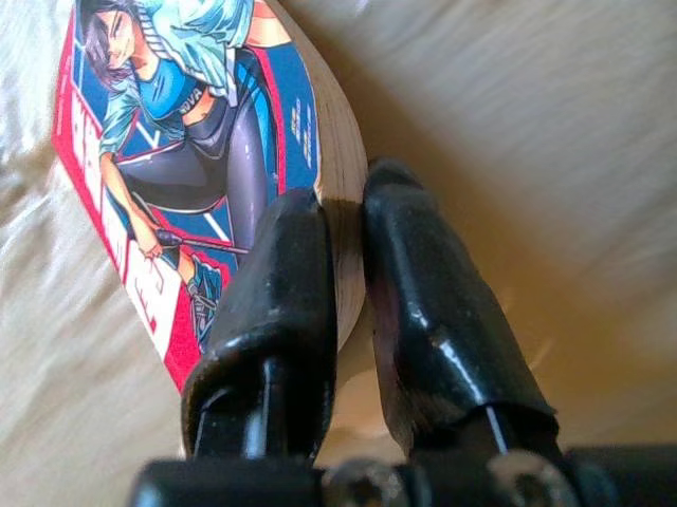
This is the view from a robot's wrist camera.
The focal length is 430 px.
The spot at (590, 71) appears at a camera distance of 4.0 in.
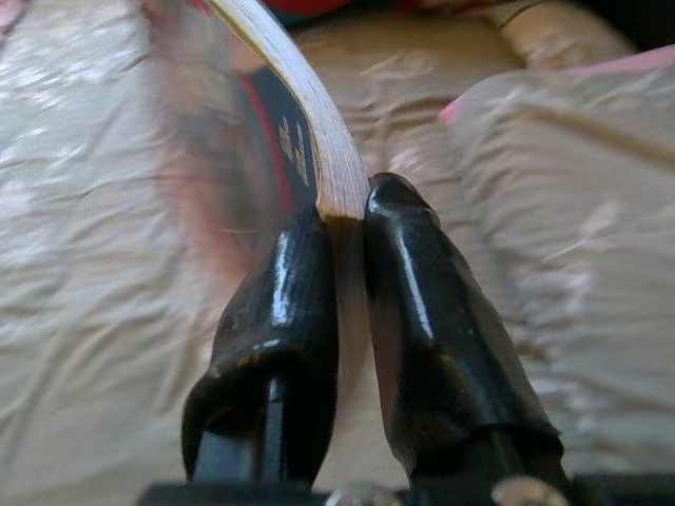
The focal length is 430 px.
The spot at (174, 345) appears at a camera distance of 16.9 in.
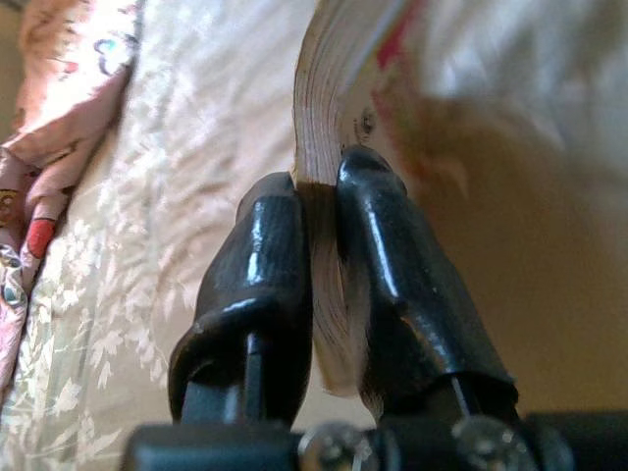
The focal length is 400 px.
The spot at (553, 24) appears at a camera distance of 8.7 in.
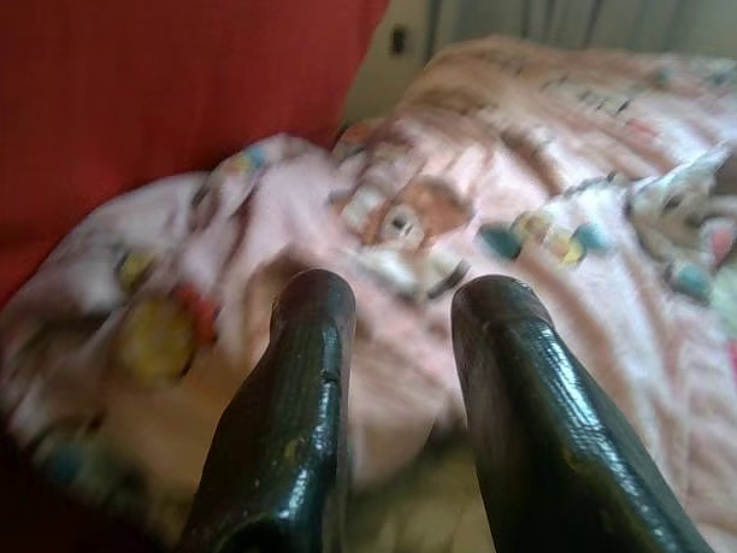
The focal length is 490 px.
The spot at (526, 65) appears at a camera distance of 44.3 in.
